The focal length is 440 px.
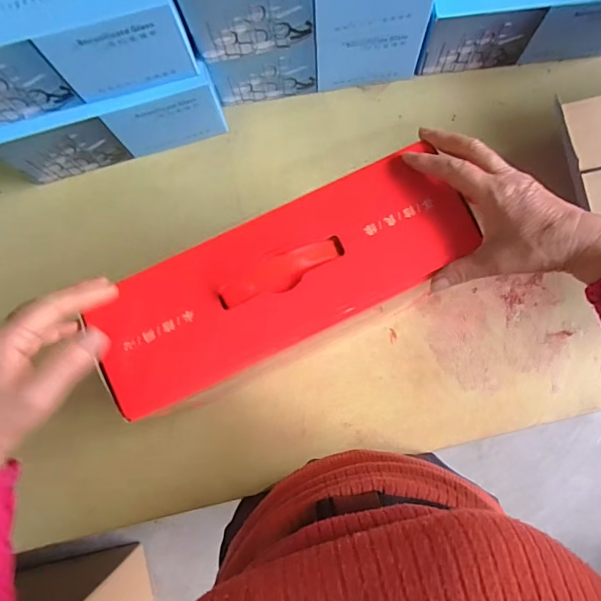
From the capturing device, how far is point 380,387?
24.50 inches

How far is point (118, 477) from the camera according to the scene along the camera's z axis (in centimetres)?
63.0

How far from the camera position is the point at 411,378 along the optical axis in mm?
624

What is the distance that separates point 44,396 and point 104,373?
0.07 m

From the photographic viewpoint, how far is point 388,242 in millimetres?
373

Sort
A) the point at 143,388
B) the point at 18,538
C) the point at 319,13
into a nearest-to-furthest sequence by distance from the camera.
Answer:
the point at 143,388 < the point at 319,13 < the point at 18,538

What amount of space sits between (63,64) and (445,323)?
0.57 m

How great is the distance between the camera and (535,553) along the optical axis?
228 mm

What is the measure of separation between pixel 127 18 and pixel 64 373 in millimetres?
387

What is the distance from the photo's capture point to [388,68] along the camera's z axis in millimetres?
669

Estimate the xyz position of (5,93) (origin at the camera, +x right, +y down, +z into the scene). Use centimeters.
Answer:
(-33.3, -23.2, 54.1)

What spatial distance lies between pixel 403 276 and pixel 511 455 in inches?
47.28

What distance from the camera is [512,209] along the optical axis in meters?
0.34

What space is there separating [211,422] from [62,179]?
1.422 feet

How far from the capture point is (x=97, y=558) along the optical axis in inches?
47.85

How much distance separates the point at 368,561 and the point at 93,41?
56.0cm

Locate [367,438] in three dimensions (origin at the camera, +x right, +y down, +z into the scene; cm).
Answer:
(9.8, 20.1, 61.2)

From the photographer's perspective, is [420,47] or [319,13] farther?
[420,47]

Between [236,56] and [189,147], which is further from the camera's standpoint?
[189,147]

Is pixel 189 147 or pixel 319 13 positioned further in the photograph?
pixel 189 147

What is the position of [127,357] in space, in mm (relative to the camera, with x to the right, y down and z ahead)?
(-141, 50, 371)

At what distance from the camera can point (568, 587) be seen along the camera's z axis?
0.697 ft

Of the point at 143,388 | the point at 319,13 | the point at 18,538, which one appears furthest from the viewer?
the point at 18,538
